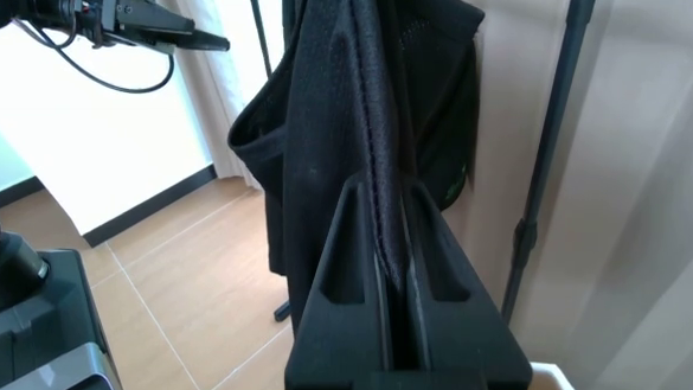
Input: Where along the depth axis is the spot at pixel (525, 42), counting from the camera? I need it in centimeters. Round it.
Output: about 70 centimeters
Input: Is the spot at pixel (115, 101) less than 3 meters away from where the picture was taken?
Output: yes
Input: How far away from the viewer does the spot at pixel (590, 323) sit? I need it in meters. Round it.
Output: about 0.91 meters
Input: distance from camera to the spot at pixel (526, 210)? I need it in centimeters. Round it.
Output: about 59 centimeters
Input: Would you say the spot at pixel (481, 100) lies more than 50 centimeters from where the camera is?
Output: yes
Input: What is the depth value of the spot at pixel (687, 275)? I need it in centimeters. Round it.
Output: about 69 centimeters
